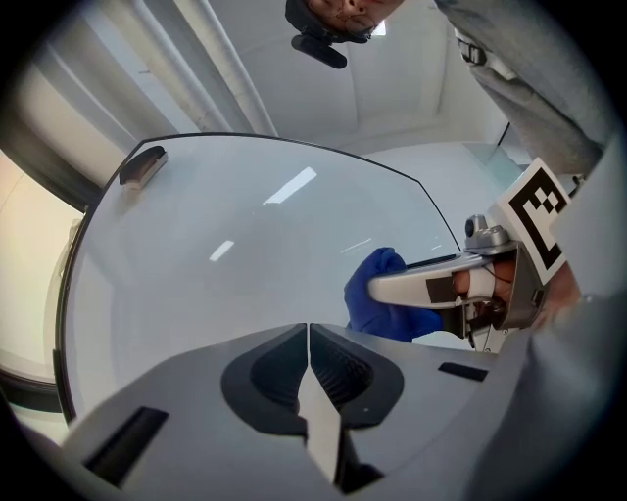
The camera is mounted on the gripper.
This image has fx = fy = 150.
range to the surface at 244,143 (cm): 33.0
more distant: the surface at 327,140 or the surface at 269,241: surface at 327,140
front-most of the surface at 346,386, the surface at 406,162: surface at 346,386
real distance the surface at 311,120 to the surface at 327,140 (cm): 33.9
